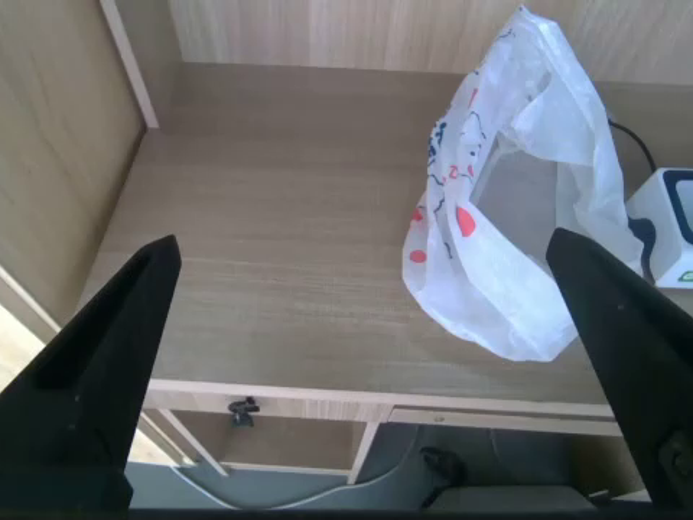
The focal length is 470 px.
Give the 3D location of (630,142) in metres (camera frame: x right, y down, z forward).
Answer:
(0.345, -0.144, 0.617)

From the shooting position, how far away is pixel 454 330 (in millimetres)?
412

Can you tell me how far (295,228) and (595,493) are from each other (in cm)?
86.3

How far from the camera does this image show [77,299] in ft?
1.56

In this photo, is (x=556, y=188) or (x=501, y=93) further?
(x=556, y=188)

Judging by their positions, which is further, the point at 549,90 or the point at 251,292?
the point at 549,90

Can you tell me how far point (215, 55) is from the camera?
2.128 feet

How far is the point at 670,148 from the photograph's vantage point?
61.7 cm

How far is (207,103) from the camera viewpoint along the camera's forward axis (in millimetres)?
611

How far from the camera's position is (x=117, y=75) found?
1.668 ft

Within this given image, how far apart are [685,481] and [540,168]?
0.53 m

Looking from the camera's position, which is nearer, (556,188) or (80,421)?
(80,421)

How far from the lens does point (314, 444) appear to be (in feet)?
3.07

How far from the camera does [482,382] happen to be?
421mm

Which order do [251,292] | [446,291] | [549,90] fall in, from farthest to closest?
[549,90]
[251,292]
[446,291]

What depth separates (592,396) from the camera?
0.42 meters

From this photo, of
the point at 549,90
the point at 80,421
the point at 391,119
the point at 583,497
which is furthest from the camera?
the point at 583,497

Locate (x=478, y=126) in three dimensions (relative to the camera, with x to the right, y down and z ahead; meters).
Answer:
(0.114, -0.117, 0.434)

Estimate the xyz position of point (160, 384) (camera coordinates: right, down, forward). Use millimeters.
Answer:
(-161, 108, 405)

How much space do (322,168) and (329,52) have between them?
7.52 inches

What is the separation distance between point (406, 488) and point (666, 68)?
2.807ft

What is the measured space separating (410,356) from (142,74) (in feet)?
1.35

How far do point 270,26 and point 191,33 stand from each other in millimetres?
106
